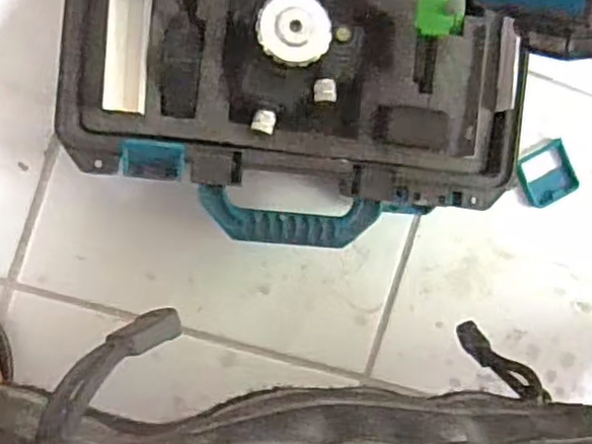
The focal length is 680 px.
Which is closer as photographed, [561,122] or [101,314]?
[101,314]

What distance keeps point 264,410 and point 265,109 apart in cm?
31.4

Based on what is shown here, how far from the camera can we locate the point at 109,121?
18.59 inches

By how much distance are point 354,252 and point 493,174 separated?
137 millimetres

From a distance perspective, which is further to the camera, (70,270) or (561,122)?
(561,122)

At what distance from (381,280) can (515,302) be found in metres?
0.124

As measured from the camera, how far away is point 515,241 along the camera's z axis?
600 mm

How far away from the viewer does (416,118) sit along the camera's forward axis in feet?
1.658

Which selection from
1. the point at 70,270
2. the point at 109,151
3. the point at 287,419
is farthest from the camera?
the point at 70,270

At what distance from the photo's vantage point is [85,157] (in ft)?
1.516

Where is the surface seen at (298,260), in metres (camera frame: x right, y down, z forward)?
(0.002, 0.032, 0.579)

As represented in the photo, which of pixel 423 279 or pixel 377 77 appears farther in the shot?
pixel 423 279

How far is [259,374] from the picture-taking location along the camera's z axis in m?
0.575

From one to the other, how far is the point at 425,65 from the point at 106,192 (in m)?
0.269

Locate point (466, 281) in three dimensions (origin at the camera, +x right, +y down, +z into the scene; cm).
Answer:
(15.1, 5.2, 60.3)

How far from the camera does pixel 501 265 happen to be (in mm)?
602

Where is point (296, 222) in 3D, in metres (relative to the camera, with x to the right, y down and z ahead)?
(0.000, 0.000, 0.498)

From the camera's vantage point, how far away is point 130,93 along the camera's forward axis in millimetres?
451

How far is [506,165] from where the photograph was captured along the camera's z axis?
1.694ft

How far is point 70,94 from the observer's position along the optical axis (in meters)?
0.458

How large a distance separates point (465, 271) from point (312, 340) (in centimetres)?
14.8

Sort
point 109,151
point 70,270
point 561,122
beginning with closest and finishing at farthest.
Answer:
point 109,151 < point 70,270 < point 561,122

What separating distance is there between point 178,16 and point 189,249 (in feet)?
0.613
